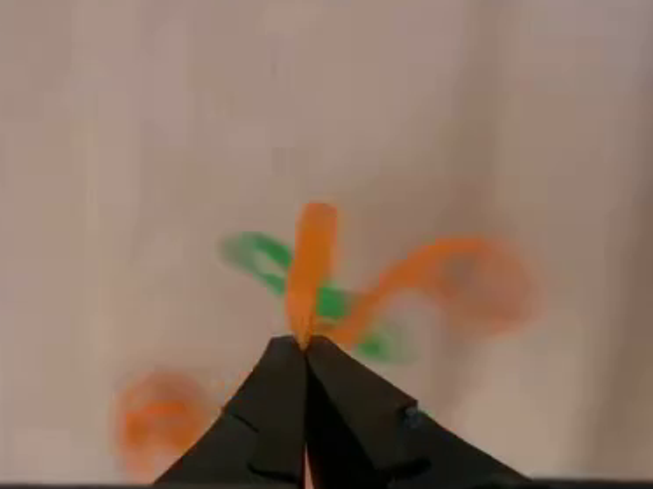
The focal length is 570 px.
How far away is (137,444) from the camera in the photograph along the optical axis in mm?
228

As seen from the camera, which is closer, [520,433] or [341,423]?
[341,423]

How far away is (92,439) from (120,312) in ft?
0.215

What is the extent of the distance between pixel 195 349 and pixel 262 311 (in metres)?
0.034

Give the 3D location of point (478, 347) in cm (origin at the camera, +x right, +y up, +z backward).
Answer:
(4.8, -3.4, -19.3)

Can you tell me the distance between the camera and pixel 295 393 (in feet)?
0.260

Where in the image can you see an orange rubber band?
(311,276)

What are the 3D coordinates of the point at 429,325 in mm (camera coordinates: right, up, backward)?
(33, -27, -195)

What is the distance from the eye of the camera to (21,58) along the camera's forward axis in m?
0.207

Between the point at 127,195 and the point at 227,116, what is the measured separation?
1.99 inches

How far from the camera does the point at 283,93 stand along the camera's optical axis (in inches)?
7.45

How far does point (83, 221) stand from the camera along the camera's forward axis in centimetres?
21.6

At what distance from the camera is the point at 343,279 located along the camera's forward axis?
0.198 metres

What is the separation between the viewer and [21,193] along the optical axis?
220mm

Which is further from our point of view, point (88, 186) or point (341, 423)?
point (88, 186)

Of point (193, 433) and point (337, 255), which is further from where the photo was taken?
point (193, 433)

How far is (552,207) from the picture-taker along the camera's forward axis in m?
0.180

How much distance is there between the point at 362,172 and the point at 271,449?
136mm
